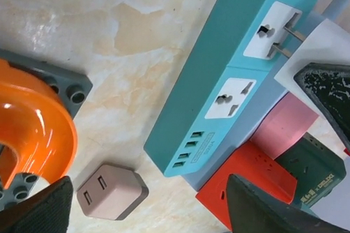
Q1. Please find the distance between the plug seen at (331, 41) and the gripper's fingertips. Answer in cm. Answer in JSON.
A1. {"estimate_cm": 12.6}

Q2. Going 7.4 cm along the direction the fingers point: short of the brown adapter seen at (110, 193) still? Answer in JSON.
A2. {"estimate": false}

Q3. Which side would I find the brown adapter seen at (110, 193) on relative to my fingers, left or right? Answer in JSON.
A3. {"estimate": "left"}

